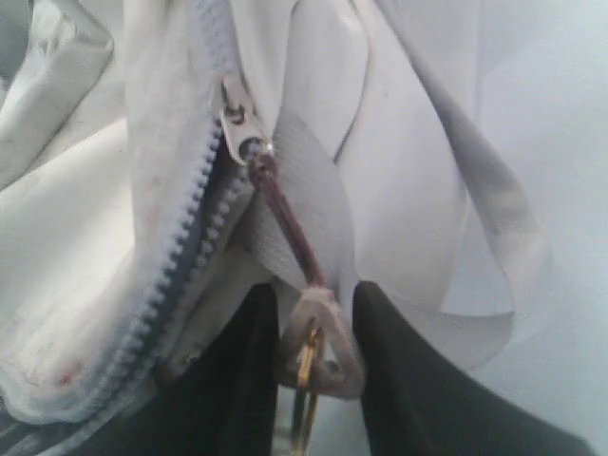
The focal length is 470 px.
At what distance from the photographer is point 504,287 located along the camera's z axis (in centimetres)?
17.6

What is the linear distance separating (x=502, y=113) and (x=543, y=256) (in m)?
0.066

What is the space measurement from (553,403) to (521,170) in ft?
0.284

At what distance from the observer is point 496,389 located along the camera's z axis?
164 millimetres

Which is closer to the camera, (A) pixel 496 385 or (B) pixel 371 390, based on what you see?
(B) pixel 371 390

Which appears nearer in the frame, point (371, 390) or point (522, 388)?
point (371, 390)

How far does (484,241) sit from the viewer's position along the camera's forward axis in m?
0.185

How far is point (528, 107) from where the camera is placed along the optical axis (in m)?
0.199

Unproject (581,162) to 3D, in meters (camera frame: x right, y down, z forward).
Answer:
(0.107, -0.017, 0.182)

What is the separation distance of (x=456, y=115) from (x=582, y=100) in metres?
0.050

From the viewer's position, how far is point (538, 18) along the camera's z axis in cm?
21.5

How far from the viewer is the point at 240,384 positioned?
0.250 feet

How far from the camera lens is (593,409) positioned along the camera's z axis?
0.150 m

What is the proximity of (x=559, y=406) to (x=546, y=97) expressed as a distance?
121 millimetres

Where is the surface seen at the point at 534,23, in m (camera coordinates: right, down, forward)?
(0.105, -0.084, 0.215)

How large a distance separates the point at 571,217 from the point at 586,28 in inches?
3.47

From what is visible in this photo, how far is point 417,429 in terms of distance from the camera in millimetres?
60

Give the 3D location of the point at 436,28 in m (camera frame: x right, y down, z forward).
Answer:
(0.062, -0.083, 0.220)

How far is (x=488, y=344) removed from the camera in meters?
0.170

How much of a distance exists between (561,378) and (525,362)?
0.038 ft

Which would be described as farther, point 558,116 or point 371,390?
point 558,116
